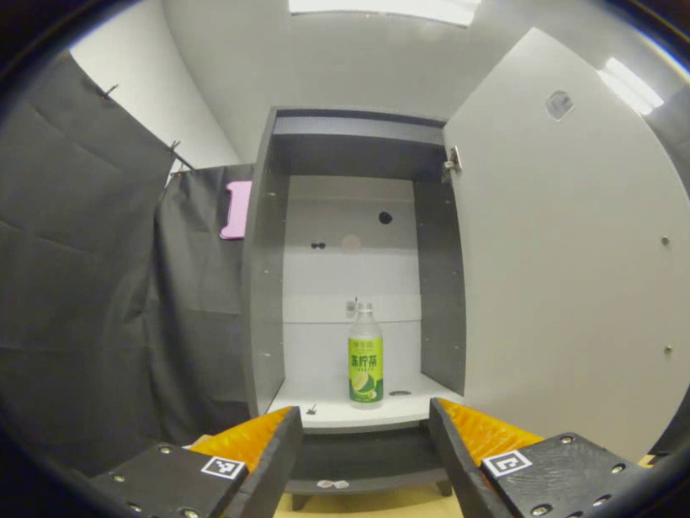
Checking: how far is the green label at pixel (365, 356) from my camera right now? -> 17.4 in
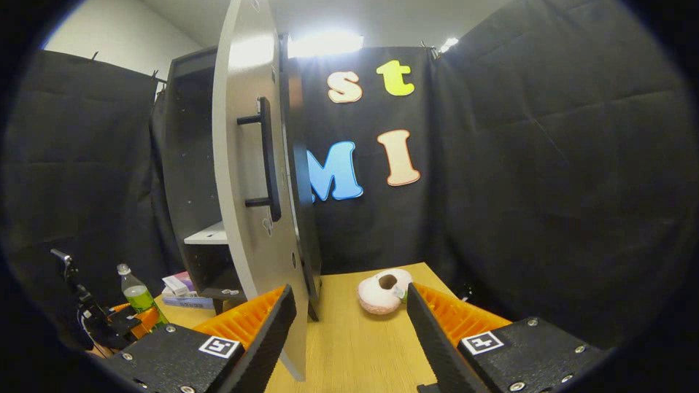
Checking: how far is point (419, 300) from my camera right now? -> 4.9 in
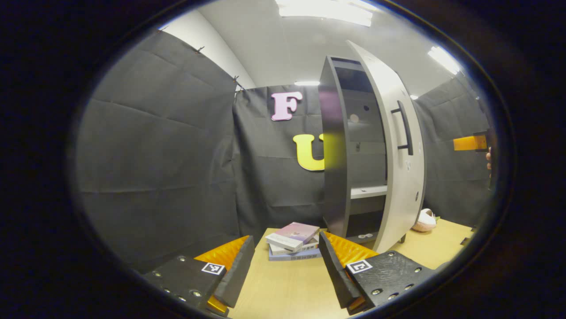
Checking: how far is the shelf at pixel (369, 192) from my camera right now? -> 16.7 in
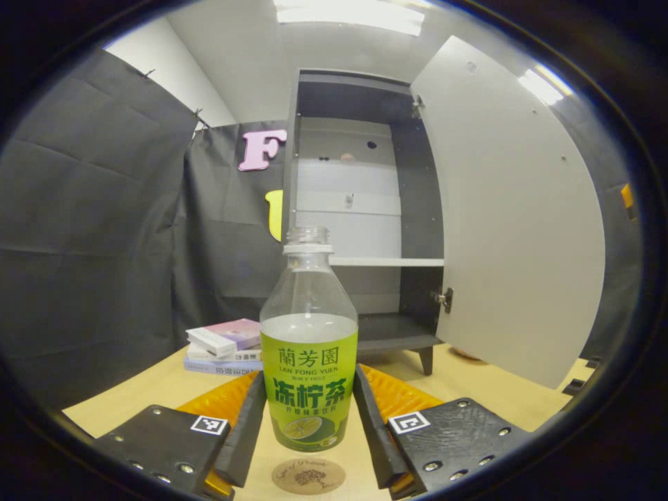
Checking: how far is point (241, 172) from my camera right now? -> 42.2 in
